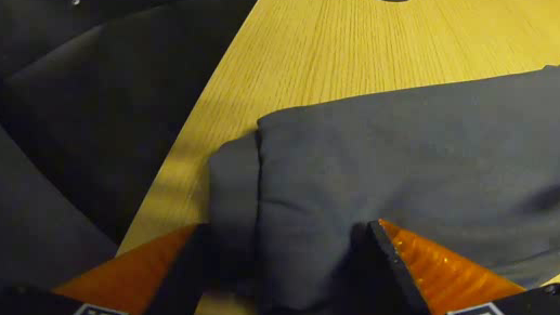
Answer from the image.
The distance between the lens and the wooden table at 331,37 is 273 mm.
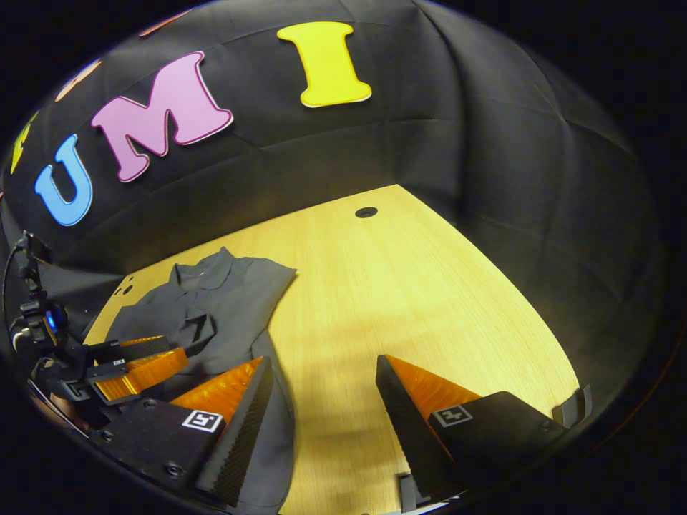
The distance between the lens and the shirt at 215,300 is 355 mm.
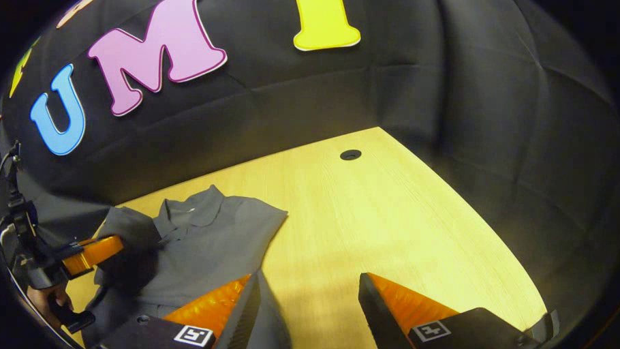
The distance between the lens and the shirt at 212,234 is 363 mm.
